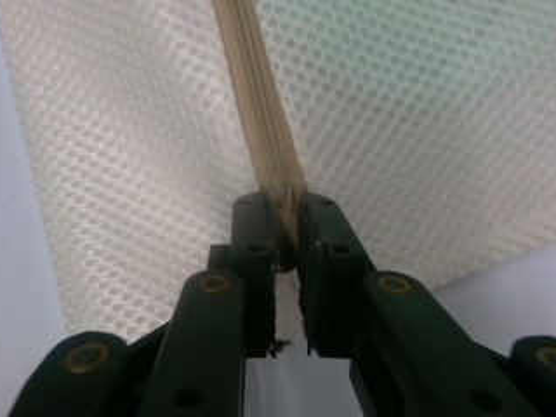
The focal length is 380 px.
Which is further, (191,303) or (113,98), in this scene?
(113,98)

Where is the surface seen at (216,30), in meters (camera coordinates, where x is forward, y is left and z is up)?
(0.115, 0.019, 0.055)

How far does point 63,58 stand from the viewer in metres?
0.127

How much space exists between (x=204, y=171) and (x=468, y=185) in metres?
0.090

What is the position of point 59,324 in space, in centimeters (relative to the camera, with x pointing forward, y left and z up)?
(12.3, 7.5, -4.0)

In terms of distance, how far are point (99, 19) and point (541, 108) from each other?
158 millimetres

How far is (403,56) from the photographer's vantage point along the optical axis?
133mm

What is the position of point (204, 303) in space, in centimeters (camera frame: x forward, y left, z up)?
(6.5, 1.3, -1.6)

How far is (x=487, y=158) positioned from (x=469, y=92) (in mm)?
24

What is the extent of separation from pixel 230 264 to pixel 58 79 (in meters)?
0.103

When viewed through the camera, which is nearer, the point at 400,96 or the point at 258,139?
the point at 258,139

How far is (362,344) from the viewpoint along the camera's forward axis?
0.244 feet

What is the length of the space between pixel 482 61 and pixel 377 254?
2.99 inches

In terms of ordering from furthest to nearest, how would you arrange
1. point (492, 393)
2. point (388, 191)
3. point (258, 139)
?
point (388, 191) > point (258, 139) > point (492, 393)

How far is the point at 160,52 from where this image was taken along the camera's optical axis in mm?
129

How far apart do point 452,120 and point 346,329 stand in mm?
92

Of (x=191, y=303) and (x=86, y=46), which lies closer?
(x=191, y=303)

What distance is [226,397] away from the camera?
48 millimetres

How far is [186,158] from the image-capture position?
12.8 centimetres

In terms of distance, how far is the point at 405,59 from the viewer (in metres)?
0.133

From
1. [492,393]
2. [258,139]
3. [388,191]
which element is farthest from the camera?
[388,191]

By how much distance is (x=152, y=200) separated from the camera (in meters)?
0.125

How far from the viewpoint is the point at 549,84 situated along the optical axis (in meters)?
0.138
